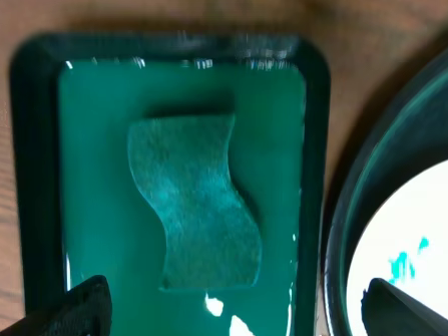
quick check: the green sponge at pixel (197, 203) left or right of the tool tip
Left.
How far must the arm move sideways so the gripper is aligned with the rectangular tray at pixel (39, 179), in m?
Left 0.134 m.
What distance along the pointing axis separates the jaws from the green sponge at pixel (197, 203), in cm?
About 11.4 cm.
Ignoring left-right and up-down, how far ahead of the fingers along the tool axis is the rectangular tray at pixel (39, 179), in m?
About 0.127 m.
